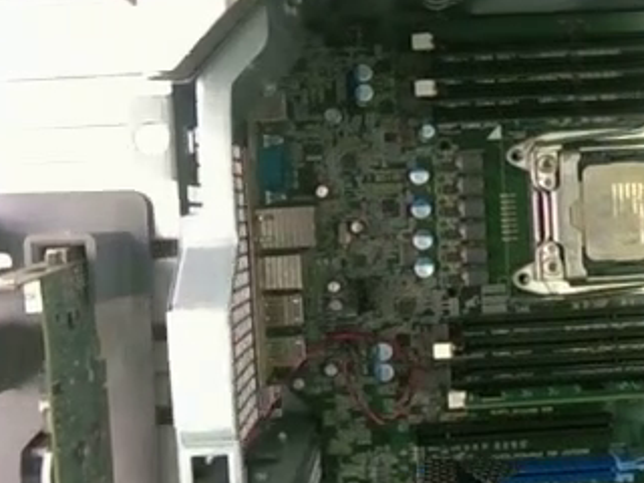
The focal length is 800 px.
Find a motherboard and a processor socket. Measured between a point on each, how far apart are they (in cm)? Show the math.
Motherboard: pixel (548, 236), depth ≈ 35.6 cm
Processor socket: pixel (618, 196), depth ≈ 35.3 cm
Offset across the image ≈ 3.6 cm
Depth offset = 35.6 - 35.3 = 0.3 cm
Distance = √(offset across the image² + depth offset²) = √(3.6² + 0.3²) = 3.6 cm
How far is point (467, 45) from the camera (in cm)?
35.1
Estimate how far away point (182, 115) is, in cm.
22.1
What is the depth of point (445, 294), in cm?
35.9
